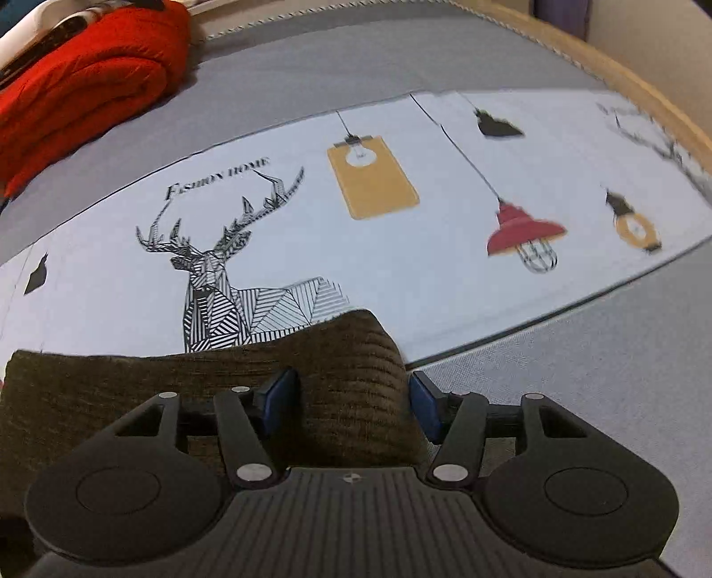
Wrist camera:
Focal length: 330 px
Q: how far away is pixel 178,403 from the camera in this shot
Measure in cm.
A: Approx. 8.2 cm.
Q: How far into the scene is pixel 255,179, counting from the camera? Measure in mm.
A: Approx. 312 mm.
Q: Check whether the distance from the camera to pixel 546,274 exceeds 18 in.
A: No.
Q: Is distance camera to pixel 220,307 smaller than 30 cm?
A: Yes.
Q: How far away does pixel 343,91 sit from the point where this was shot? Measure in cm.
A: Approx. 39.7 cm.
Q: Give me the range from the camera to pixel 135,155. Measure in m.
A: Approx. 0.405 m.
